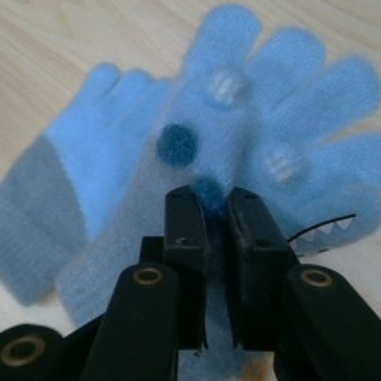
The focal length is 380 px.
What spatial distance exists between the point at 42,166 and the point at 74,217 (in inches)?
1.27

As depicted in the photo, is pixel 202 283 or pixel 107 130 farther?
pixel 107 130

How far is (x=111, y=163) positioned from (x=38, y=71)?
0.081m

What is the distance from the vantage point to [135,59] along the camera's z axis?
0.221m

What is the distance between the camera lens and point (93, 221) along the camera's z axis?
0.185m

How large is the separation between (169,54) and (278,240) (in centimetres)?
18.4

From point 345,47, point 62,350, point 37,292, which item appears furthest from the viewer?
point 345,47

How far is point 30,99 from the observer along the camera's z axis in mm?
217

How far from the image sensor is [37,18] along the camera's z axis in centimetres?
23.2

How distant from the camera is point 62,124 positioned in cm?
20.0

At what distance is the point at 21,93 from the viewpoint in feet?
0.715

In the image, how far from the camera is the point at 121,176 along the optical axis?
19.2cm

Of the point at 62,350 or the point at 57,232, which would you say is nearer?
the point at 62,350

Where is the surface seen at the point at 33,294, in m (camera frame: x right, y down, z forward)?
(-0.075, 0.050, 0.176)

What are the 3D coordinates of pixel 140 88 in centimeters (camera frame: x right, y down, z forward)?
(-2.8, -5.7, 20.9)

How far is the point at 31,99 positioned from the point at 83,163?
0.060m

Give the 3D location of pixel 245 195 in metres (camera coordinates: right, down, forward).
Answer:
(0.012, 0.001, 0.080)

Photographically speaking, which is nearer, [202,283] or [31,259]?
[202,283]

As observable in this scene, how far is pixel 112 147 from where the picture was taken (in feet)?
0.645

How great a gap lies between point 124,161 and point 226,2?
12.0 cm

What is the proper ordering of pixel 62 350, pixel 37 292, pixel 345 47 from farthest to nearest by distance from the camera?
pixel 345 47 > pixel 37 292 > pixel 62 350

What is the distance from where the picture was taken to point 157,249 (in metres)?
0.070

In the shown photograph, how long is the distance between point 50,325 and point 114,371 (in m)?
0.164
